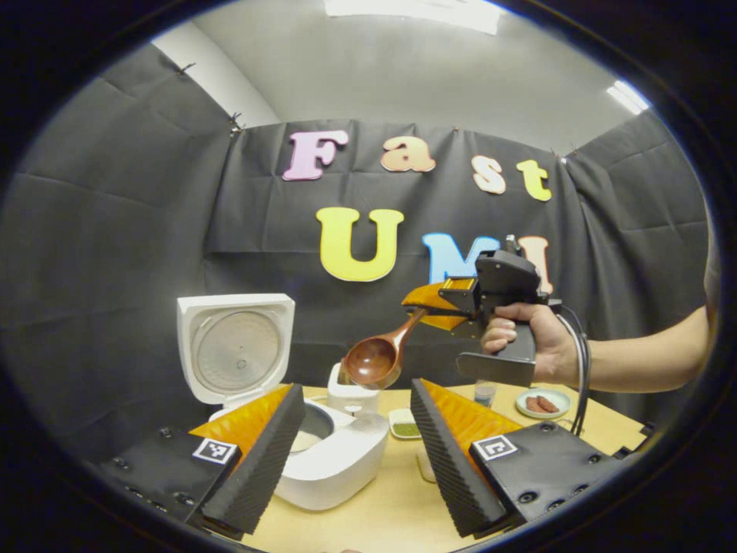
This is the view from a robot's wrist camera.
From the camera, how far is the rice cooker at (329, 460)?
Approximately 10.0 in.

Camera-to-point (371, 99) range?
Approximately 71.2 in.

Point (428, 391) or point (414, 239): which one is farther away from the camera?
Point (414, 239).

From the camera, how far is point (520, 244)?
Approximately 38.7 in.

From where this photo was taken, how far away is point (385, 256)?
Approximately 38.3 in.

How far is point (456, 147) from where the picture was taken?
Approximately 40.2 in.

